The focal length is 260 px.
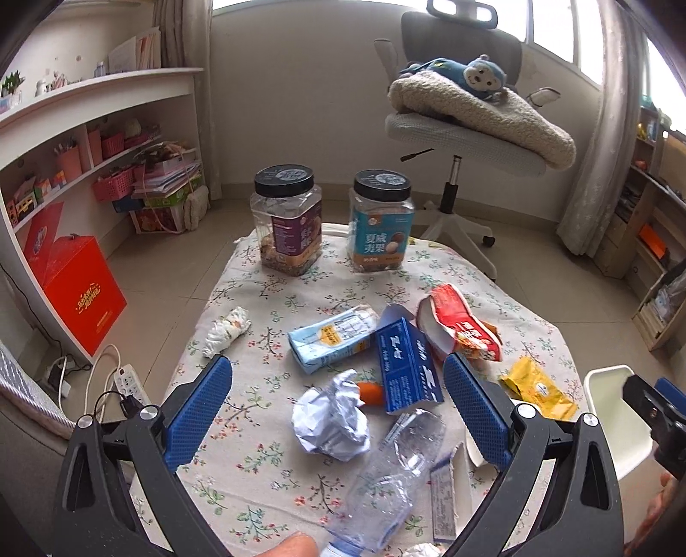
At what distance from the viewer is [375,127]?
1.06 meters

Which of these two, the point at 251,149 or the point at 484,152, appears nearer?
the point at 484,152

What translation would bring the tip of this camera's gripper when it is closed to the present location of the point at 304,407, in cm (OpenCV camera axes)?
(-3.3, 8.9, 11.3)

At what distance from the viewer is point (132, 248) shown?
0.97m

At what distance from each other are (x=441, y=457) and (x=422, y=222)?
868 millimetres

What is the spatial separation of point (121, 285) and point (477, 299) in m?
1.16

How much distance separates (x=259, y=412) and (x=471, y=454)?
0.823ft

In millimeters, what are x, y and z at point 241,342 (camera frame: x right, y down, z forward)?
(-133, 82, 343)

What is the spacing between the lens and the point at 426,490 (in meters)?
0.20

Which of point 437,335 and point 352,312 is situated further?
point 352,312

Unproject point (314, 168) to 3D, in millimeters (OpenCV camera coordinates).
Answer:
(-114, -569, 1217)

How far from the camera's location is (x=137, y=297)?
749 mm

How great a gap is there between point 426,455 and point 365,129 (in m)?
1.24

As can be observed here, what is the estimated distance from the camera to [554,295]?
83.2 centimetres

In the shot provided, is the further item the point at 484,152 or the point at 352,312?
the point at 484,152

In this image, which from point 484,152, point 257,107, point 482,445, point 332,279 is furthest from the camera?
point 257,107

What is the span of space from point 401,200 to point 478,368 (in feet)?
0.89

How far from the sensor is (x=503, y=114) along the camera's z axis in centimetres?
46.9

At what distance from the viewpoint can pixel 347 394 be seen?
0.20 meters

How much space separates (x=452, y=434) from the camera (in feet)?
0.82

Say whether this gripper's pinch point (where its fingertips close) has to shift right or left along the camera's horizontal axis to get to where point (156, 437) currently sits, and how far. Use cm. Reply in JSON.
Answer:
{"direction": "left", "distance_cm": 5.3}

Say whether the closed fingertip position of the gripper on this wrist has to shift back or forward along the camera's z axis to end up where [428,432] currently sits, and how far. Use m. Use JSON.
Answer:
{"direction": "forward", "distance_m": 0.087}

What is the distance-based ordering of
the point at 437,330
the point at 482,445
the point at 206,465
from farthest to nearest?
1. the point at 437,330
2. the point at 206,465
3. the point at 482,445

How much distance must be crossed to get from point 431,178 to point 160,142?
1397mm

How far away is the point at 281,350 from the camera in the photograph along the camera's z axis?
339 millimetres

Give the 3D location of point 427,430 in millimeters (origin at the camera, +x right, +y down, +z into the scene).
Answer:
(87, 142, 218)

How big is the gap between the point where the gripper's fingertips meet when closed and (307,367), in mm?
182
